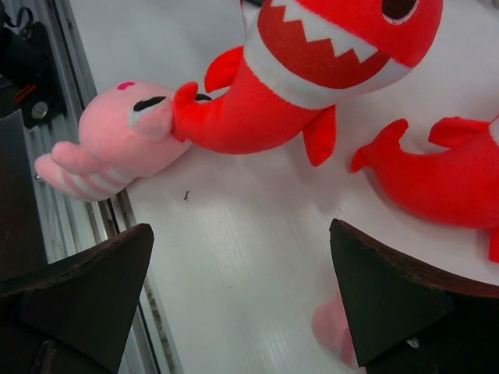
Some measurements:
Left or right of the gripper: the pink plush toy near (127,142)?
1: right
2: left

2

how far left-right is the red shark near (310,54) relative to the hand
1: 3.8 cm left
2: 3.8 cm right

2

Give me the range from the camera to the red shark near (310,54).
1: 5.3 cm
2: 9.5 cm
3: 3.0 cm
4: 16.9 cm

4

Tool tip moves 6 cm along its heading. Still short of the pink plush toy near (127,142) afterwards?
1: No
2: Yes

2

